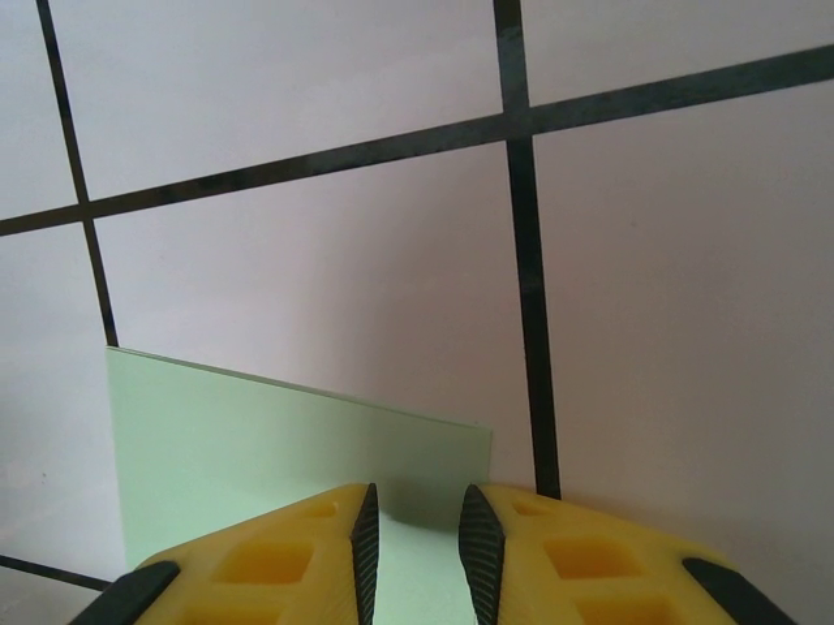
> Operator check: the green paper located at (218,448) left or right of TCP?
left
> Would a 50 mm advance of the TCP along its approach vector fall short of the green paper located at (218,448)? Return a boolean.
false
